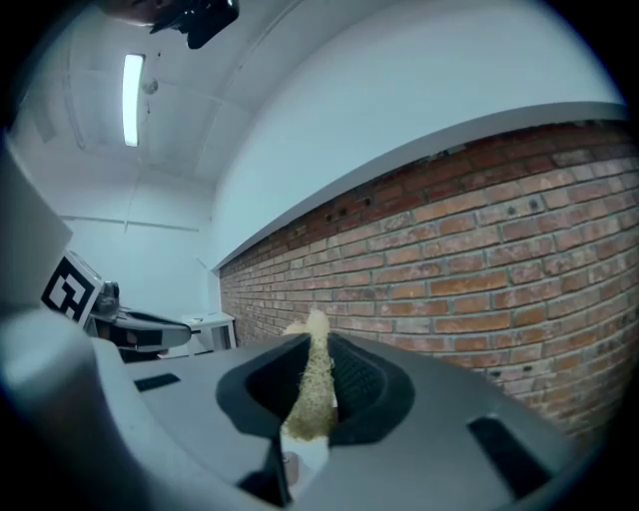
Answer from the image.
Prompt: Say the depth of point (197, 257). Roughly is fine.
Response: It's about 199 cm away.

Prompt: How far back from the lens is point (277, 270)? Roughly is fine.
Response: I'd estimate 94 cm.

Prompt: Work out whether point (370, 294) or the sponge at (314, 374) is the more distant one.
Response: Point (370, 294), it's more distant.

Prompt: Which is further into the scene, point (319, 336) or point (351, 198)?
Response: That's point (351, 198).

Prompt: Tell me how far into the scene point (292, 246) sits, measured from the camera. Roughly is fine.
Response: It's 85 cm away.

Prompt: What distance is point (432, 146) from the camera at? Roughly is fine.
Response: I'd estimate 31 cm.

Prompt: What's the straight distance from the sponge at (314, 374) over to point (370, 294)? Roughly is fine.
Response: roughly 47 cm

